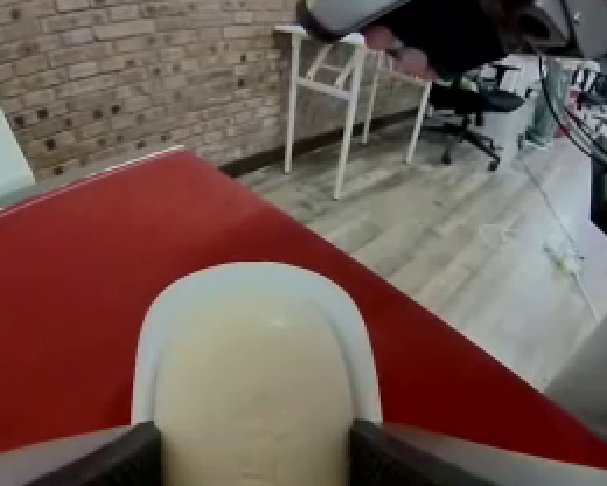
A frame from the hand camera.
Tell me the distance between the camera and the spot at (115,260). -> 0.237 metres
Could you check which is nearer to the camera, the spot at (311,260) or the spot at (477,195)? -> The spot at (311,260)
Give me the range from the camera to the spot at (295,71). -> 1.798 metres
